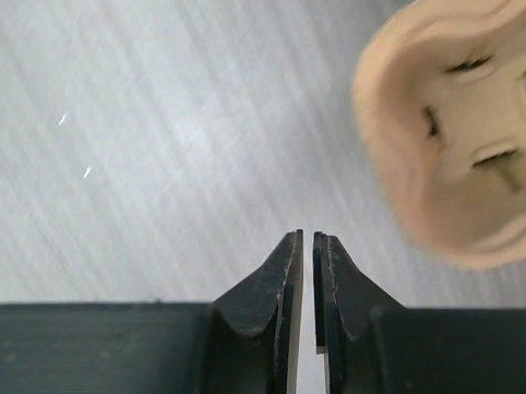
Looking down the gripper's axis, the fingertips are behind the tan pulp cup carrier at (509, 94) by 6.9 cm.
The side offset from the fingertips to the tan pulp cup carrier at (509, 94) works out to 8.5 cm right.
